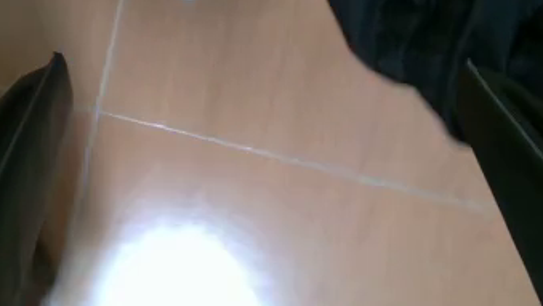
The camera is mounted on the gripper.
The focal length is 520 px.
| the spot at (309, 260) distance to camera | 77.5 centimetres. |
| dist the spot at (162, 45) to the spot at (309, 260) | 37.0 centimetres. |
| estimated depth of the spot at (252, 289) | 77.7 centimetres. |
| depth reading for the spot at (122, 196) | 73.8 centimetres. |
